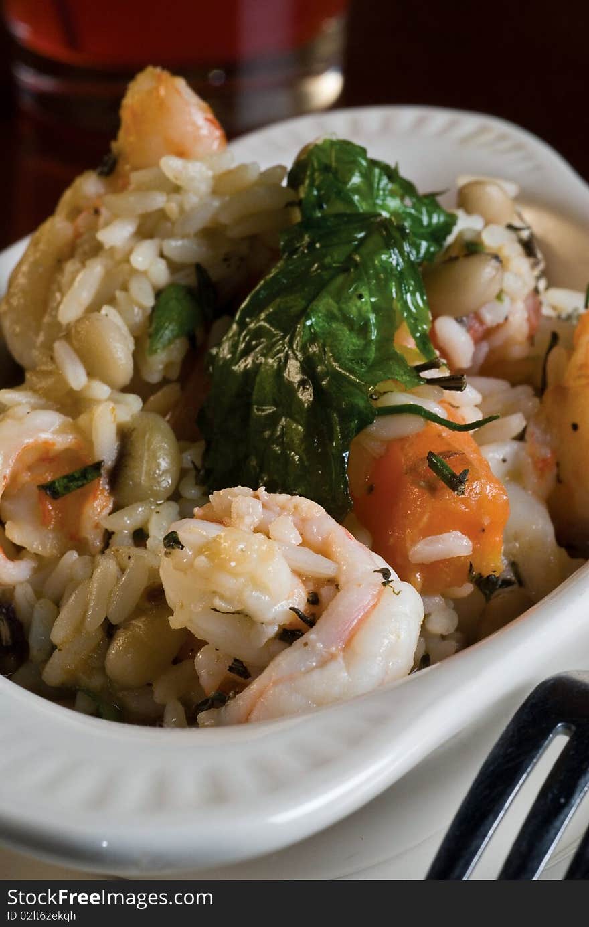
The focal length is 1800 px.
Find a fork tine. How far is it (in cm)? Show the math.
Location: (496, 785)
Opposite edges: (442, 878), (554, 679)
Span in pixels = sqrt((554 - 442)^2 + (878 - 679)^2) = 228 px
Actual span: about 3.0 cm
Depth = focal length * actual span / span in pixels = 1800 * 3.0 / 228 = 23.7 cm
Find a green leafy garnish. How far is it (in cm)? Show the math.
Location: (310, 359)
Opposite edges: (249, 484), (380, 217)
Span in pixels = sqrt((380 - 249)^2 + (484 - 217)^2) = 297 px
Actual span: about 4.8 cm
Depth = focal length * actual span / span in pixels = 1800 * 4.8 / 297 = 29.1 cm
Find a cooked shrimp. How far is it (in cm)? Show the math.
Location: (288, 604)
Opposite edges: (173, 529), (401, 676)
Span in pixels = sqrt((401 - 173)^2 + (676 - 529)^2) = 271 px
Actual span: about 3.7 cm
Depth = focal length * actual span / span in pixels = 1800 * 3.7 / 271 = 24.6 cm
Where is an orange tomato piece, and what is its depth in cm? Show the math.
Location: (428, 506)
Opposite edges: (355, 441), (499, 571)
Span in pixels = sqrt((499 - 355)^2 + (571 - 441)^2) = 194 px
Actual span: about 3.0 cm
Depth = focal length * actual span / span in pixels = 1800 * 3.0 / 194 = 27.8 cm
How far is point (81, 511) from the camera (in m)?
0.284
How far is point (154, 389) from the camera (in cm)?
30.8
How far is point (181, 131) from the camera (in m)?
0.322
